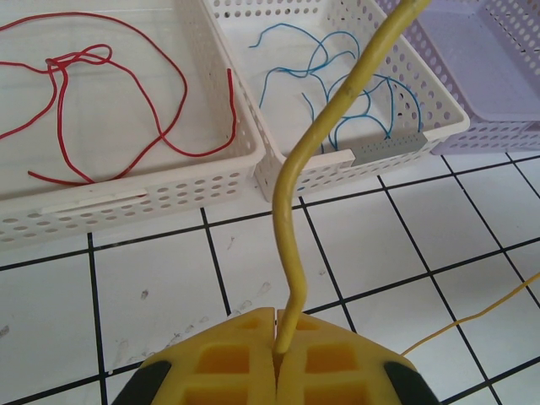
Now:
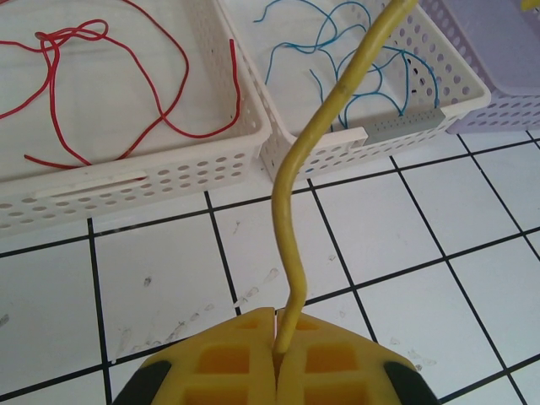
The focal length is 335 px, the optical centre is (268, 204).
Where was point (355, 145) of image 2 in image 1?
[344, 166]
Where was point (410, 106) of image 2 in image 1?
[396, 129]
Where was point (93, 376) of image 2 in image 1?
[90, 387]
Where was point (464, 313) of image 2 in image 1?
[448, 326]
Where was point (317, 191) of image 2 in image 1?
[308, 208]
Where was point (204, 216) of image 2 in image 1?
[200, 231]
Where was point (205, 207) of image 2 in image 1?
[201, 223]
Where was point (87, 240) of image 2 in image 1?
[86, 254]
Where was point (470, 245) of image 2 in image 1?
[453, 261]
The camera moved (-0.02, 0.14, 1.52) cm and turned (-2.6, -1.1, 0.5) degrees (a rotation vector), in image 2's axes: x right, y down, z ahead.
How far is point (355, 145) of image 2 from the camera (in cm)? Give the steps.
Match in image 1: (344, 166)
Lens distortion: small
Without the rotation = (344, 166) rotated by (2.6, 1.1, -0.5) degrees = (351, 150)
Disparity in y = 150 - 145 = 5 px, too small to triangulate
Depth by eye ≈ 26.4 cm
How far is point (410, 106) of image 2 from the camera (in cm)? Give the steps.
Match in image 1: (396, 129)
Lens distortion: small
Without the rotation = (396, 129) rotated by (2.6, 1.1, -0.5) degrees = (404, 111)
Disparity in x = 404 - 410 = -6 px, too small to triangulate
Depth by eye ≈ 38.1 cm
